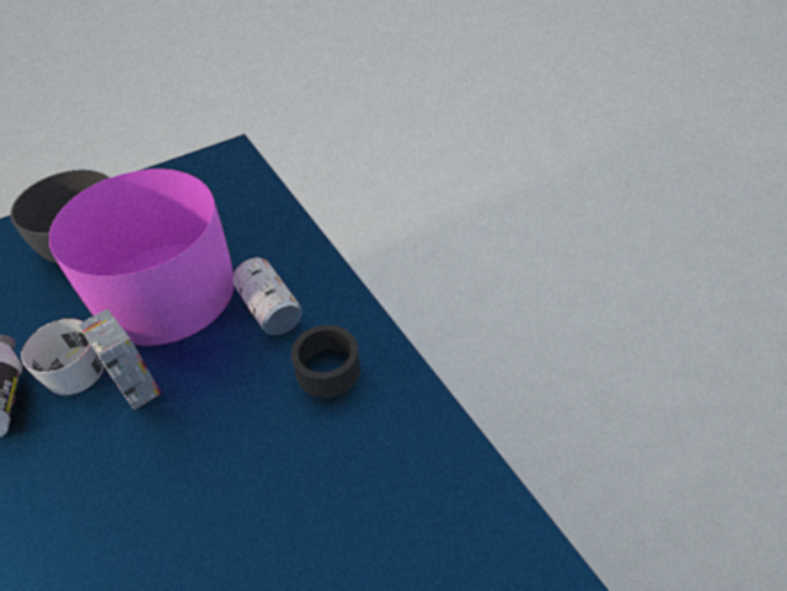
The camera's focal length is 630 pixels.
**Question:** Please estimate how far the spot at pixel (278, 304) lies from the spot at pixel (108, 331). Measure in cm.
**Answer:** 23.4 cm

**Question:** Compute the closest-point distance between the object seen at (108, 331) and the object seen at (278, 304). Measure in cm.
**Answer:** 17.0 cm

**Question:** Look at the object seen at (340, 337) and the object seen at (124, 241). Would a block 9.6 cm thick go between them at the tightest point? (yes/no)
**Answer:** yes

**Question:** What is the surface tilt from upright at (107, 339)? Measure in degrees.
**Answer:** 90°

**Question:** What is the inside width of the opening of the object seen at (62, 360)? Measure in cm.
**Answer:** 9.4 cm

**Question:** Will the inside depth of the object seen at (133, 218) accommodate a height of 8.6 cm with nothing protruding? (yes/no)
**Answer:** yes

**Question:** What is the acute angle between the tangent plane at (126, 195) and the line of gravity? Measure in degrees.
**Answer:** 1°

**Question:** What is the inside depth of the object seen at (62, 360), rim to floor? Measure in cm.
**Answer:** 6.1 cm

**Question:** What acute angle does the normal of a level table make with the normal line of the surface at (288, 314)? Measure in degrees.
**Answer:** 90°

